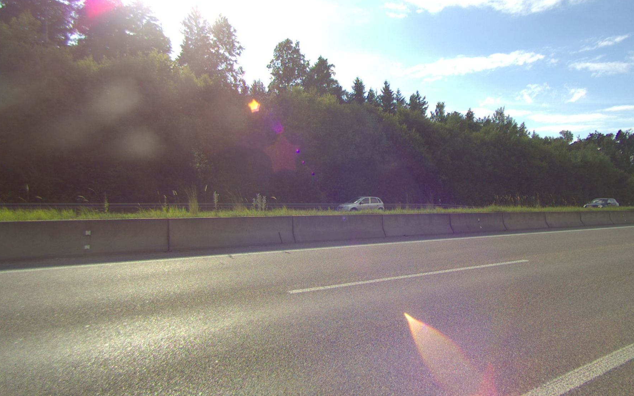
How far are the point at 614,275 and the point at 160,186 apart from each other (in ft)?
98.9

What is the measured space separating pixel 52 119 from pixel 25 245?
2108 centimetres

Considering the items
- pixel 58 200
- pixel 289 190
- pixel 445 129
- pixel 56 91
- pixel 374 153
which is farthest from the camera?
pixel 445 129

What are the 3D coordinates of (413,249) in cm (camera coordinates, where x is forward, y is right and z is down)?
(927, 256, 132)

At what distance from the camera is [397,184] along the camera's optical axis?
41.2 metres

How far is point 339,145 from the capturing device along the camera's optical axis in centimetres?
3742

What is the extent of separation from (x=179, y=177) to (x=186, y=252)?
23223 millimetres

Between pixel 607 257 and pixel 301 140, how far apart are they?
2889cm

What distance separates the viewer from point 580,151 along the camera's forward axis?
58681mm

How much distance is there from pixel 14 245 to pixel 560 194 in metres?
69.6

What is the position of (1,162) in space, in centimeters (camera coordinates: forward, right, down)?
(2788, -2418, -261)

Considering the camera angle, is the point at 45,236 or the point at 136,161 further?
the point at 136,161

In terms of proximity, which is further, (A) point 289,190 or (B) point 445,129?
(B) point 445,129

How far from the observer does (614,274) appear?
6707mm

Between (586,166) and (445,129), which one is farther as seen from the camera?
(586,166)

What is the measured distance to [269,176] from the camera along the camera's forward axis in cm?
3574

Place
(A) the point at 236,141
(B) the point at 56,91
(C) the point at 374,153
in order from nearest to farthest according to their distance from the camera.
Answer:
(B) the point at 56,91
(A) the point at 236,141
(C) the point at 374,153

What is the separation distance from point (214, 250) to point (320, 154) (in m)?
27.2

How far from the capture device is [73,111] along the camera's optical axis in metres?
25.2

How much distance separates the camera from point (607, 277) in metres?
6.39

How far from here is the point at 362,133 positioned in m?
39.3

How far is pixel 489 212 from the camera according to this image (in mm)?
15495

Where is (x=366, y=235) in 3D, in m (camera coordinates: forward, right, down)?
(12.01, 1.70, 1.23)
